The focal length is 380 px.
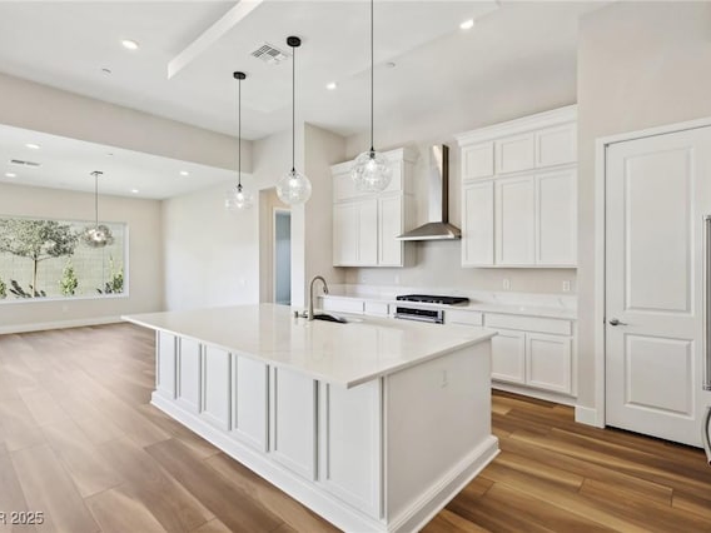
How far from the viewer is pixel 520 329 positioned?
356 cm

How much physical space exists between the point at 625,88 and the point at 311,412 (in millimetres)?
3233

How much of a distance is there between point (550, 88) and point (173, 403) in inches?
188

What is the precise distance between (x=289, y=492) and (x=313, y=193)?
13.3ft

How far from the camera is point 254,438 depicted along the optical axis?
2.48 metres

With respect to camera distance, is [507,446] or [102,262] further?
[102,262]

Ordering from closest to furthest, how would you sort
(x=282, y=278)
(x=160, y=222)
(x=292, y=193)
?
(x=292, y=193) → (x=282, y=278) → (x=160, y=222)

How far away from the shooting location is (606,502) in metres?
1.99

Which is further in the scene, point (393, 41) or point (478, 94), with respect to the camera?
point (478, 94)

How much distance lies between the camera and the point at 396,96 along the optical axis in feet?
14.7

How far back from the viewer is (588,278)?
2981 mm

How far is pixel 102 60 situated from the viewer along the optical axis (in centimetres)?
382

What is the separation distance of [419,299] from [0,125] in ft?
16.0

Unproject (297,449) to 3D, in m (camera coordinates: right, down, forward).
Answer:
(-0.33, 1.05, 2.18)

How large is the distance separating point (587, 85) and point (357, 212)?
10.2 feet

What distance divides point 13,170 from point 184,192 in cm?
259

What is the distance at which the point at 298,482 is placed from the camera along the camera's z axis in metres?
2.14

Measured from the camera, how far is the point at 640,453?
2.49m

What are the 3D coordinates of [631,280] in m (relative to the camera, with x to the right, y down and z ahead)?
(2.09, 0.11, 2.77)

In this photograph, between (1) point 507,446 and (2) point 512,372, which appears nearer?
(1) point 507,446

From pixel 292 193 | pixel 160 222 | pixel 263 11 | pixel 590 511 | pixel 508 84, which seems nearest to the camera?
pixel 590 511

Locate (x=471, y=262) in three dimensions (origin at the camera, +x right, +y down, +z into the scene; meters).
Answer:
(1.32, -0.05, 4.23)

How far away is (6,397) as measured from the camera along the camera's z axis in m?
3.84
